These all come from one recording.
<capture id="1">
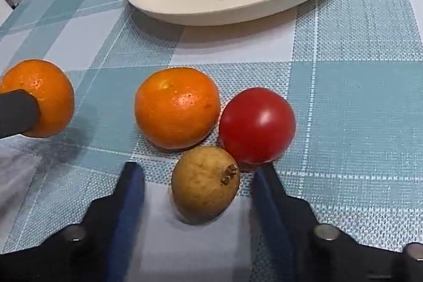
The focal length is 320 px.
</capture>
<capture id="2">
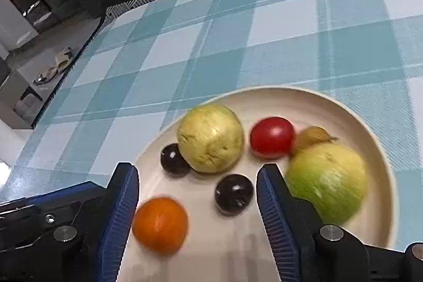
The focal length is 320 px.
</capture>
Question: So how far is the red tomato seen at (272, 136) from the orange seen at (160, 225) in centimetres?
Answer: 9.2

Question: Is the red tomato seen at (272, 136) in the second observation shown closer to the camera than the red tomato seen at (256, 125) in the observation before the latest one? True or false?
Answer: false

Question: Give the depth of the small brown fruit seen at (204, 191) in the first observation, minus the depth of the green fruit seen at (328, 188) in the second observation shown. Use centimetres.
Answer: -2.7

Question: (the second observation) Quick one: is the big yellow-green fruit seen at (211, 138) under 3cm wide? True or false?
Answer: false

